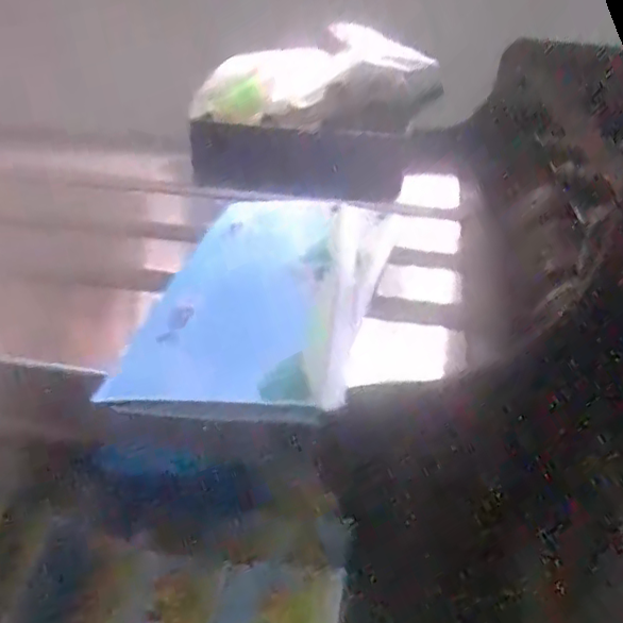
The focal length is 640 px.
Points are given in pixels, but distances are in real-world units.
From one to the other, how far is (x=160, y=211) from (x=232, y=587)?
456 millimetres

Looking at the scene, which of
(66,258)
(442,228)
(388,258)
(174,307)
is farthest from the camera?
(66,258)

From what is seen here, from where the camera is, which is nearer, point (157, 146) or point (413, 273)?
point (413, 273)

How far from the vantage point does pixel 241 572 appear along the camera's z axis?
2.545 ft

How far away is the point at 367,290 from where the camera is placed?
0.412 m

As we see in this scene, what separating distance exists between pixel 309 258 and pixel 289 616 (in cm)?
50.4

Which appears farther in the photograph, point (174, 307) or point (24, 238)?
point (24, 238)

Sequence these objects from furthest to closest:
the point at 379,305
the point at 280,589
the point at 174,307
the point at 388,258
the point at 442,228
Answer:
the point at 280,589 → the point at 442,228 → the point at 388,258 → the point at 379,305 → the point at 174,307

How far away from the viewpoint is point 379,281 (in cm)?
43.4

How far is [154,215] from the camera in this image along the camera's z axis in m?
0.647

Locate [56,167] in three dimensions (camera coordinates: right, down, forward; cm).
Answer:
(-27.3, -15.4, 68.0)

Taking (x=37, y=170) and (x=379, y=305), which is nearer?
(x=379, y=305)

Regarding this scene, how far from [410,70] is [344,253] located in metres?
0.392

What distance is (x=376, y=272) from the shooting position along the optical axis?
0.443 metres

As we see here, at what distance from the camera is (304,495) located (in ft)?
2.537

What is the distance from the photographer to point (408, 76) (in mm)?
747

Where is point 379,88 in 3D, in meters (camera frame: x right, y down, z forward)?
(0.076, -0.252, 0.718)

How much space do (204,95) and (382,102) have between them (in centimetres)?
21.2

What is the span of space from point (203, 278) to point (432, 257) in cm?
19.3

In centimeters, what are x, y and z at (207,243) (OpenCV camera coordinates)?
(-7.2, -4.7, 44.3)

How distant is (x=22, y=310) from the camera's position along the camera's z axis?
2.259 feet

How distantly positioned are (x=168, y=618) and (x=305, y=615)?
0.165m

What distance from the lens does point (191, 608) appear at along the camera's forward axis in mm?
756
